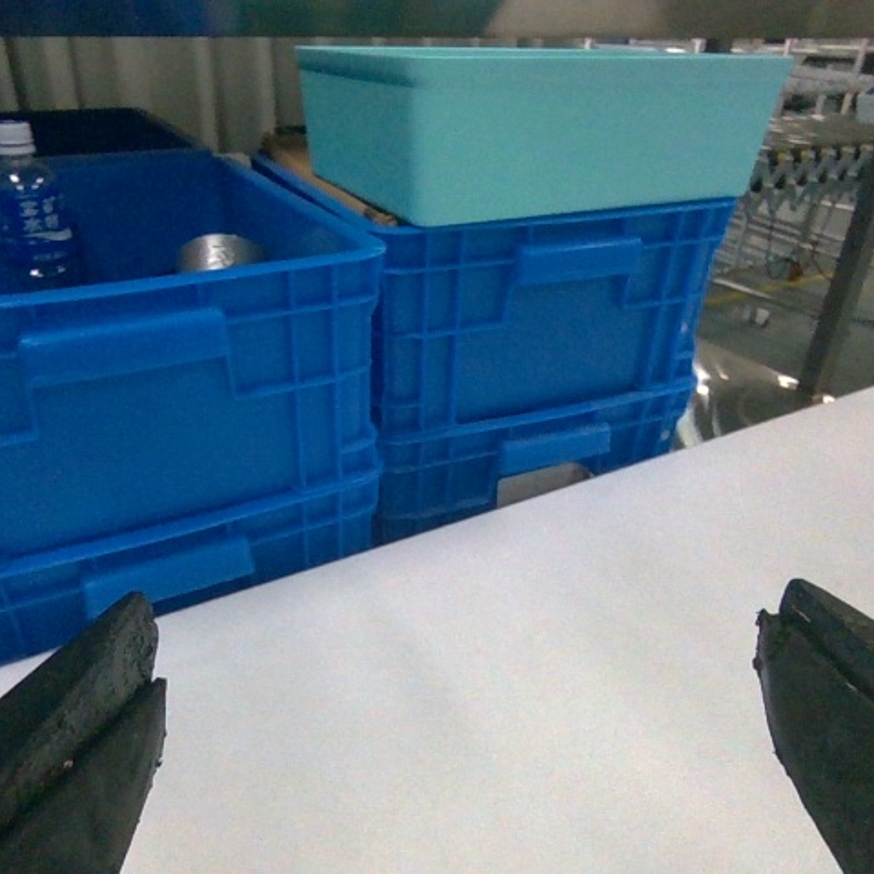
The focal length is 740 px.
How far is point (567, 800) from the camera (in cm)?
35.3
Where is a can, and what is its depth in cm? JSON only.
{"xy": [219, 252], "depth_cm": 59.5}
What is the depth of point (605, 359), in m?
0.610
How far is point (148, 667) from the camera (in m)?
0.098
